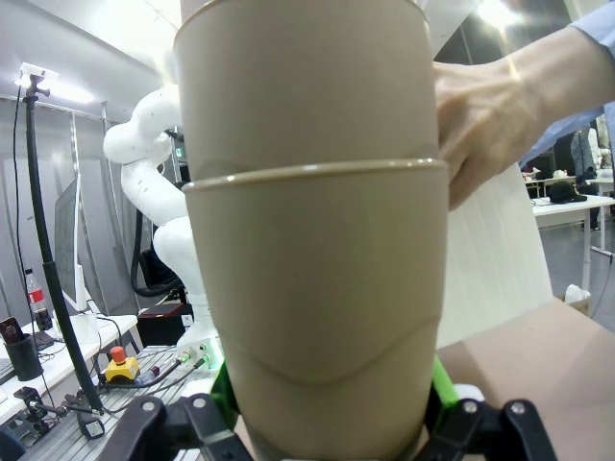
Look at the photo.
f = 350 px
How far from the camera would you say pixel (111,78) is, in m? about 3.172m
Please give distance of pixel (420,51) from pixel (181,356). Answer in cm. about 87.5cm
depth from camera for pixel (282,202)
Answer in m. about 0.062m
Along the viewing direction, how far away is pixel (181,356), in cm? about 80.0cm
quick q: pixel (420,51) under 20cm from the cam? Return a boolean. true
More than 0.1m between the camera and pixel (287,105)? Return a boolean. false
